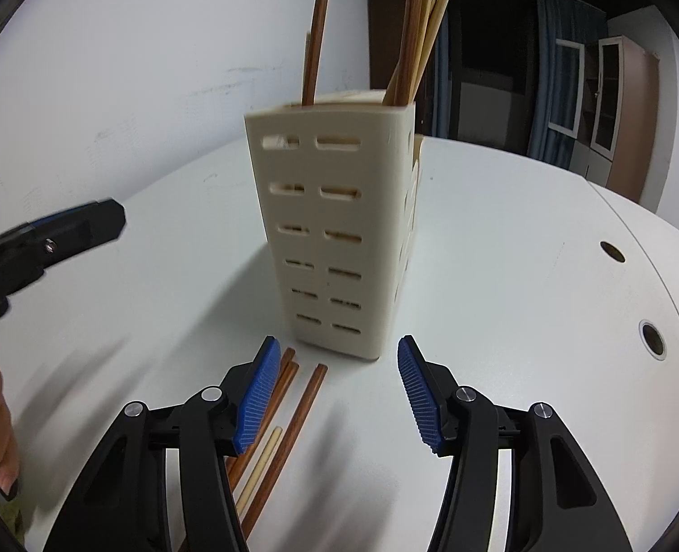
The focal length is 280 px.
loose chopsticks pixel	(278,428)
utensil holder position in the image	(335,223)
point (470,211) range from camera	370 millimeters.
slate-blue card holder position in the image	Not in this picture.
